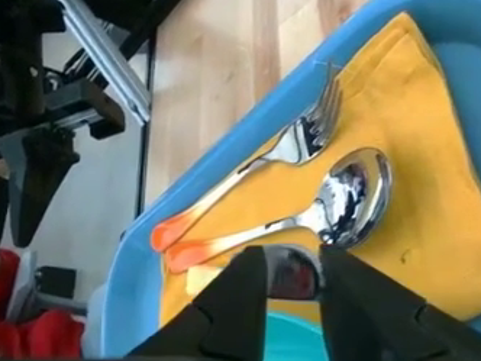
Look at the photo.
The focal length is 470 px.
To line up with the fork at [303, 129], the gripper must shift right.
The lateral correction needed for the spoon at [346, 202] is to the right.
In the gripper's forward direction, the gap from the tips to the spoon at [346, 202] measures 76 mm.
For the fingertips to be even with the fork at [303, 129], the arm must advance 134 mm.
